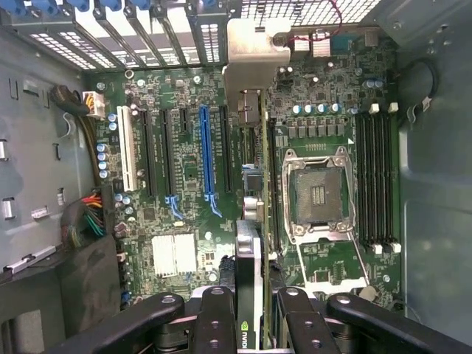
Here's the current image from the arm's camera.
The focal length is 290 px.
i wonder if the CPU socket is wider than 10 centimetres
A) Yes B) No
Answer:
B
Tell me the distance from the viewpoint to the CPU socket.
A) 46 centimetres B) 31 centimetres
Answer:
B
